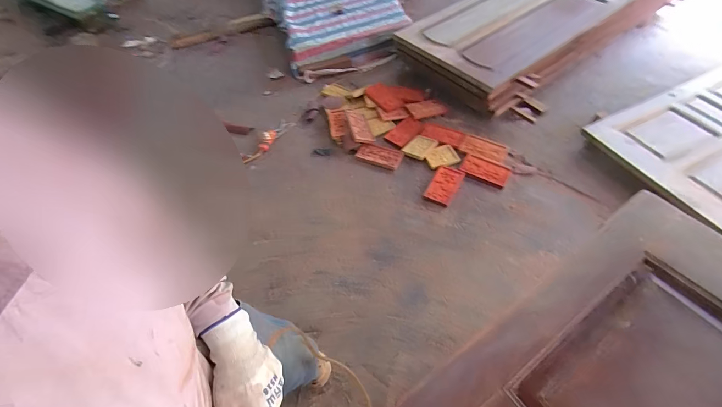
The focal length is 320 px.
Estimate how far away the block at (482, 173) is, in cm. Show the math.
Edge pixels: (462, 160), (508, 179)
True size ≈ 27.1 cm
Apparent size = √((508 − 462)² + (179 − 160)²) = 50 px
Depth = focal length × true size ÷ apparent size = 320 × 27.1 ÷ 50 = 173.4 cm
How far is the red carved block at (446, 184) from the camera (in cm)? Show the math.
Edge pixels: (454, 168), (435, 203)
True size ≈ 21.1 cm
Apparent size = √((454 − 435)² + (203 − 168)²) = 40 px
Depth = focal length × true size ÷ apparent size = 320 × 21.1 ÷ 40 = 168.8 cm
